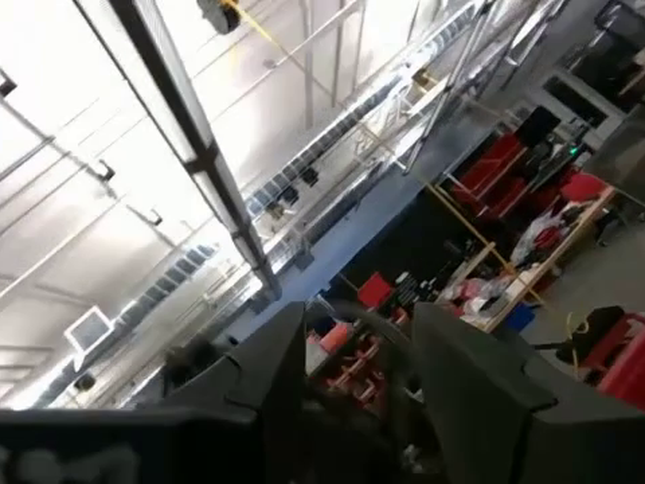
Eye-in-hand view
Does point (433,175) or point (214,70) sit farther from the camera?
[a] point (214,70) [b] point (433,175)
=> b
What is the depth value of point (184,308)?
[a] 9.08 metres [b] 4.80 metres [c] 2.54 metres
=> b
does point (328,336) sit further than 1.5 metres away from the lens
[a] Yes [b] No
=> a
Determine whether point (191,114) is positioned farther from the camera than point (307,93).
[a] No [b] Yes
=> a
